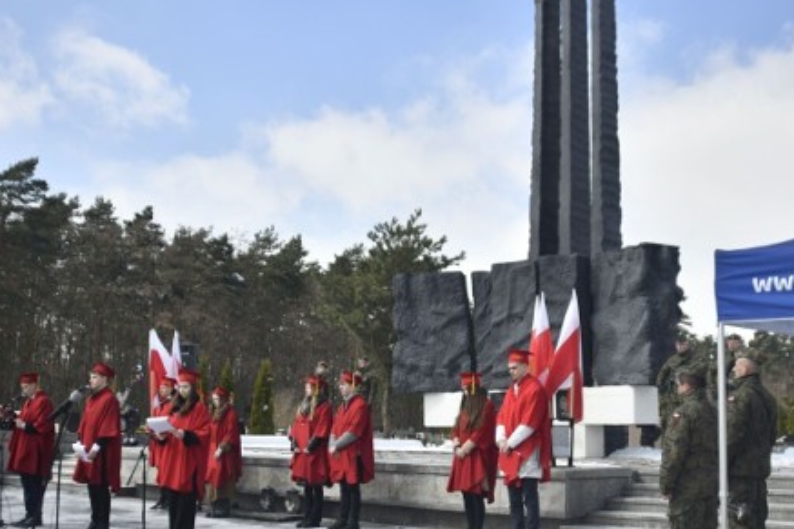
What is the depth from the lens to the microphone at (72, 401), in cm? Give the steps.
Edges: (86, 386), (55, 419)
Real size across the view ≈ 35.9 cm
Size in pixels = √((86 − 55)² + (419 − 386)²) = 45 px
Focal length ≈ 980 px
Distance from the camera = focal length × real size / size in pixels = 980 × 35.9 / 45 = 781.8 cm
